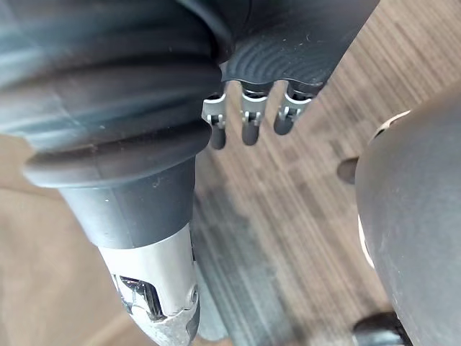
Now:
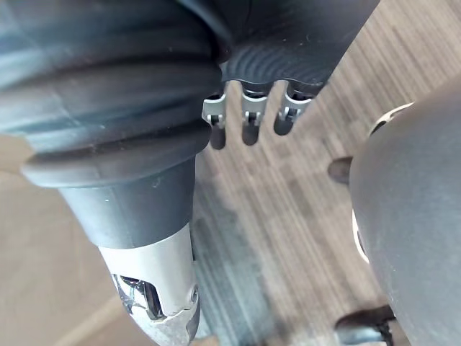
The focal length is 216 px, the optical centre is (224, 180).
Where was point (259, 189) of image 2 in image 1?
[269, 193]
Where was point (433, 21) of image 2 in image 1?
[437, 13]
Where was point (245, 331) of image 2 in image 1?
[262, 335]
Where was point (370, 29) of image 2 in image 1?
[372, 26]
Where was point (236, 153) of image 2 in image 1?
[245, 159]
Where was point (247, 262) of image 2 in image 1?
[261, 266]
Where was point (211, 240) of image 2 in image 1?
[225, 245]
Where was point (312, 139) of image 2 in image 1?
[319, 141]
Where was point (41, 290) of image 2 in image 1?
[67, 299]
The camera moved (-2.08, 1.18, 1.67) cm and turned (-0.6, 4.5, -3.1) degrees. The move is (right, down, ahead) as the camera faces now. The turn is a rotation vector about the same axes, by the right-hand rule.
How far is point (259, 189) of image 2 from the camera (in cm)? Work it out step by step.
Same point in image 1: (269, 193)
Lens distortion: small
Corrected for the turn = (269, 193) rotated by (0.6, -4.5, 3.1) degrees = (251, 193)
Disparity in x = 251 - 259 = -8 px, too small to triangulate
Depth ~ 58.6 cm
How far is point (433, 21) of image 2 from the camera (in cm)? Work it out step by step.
Same point in image 1: (437, 13)
Lens distortion: too large to triangulate
Depth ~ 47.5 cm
